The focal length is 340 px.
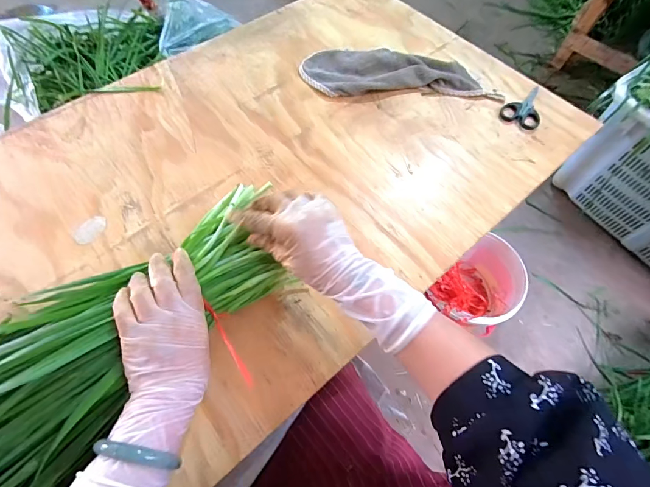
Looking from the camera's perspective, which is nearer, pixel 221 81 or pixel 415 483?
pixel 415 483

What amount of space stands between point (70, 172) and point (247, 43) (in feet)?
1.299

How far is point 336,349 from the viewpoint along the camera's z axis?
15.74 inches

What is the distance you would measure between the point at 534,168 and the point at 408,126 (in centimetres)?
20.2

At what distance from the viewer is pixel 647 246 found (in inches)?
40.51

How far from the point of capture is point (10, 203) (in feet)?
1.595

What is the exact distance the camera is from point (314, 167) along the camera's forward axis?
0.521 m

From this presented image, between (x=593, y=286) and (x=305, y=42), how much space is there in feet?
3.333

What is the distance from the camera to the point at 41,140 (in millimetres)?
545

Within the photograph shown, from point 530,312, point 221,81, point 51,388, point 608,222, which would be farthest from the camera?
point 608,222

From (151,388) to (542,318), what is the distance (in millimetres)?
1030

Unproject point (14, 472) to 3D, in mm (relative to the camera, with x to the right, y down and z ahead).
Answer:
(-262, 194, 291)

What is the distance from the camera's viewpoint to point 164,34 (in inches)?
29.83

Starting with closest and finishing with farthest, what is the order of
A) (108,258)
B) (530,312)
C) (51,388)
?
(51,388), (108,258), (530,312)

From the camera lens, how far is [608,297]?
1.007 m

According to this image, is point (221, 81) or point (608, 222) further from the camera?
point (608, 222)

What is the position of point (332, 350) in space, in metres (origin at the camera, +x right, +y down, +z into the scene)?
(0.009, 0.124, 0.399)

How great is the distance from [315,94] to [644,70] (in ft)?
2.954

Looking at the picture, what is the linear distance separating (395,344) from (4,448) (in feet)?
1.097

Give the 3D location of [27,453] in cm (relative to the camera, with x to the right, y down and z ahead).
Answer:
(-25.2, 17.7, 29.1)

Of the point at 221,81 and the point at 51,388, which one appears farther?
the point at 221,81

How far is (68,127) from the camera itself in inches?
21.87

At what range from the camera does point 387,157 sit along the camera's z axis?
535mm
